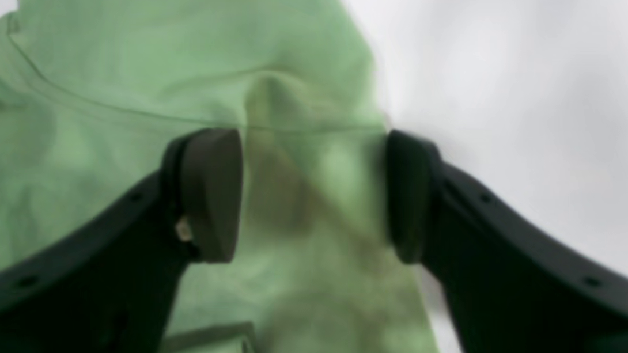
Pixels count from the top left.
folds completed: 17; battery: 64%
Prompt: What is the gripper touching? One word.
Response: Fabric

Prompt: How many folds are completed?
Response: 17 folds have been completed.

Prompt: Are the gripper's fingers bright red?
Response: No, the gripper's fingers are dark, close to black.

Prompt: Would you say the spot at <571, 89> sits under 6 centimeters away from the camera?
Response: Nope

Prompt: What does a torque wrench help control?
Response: How tightly a bolt is turned

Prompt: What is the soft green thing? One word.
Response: Cloth

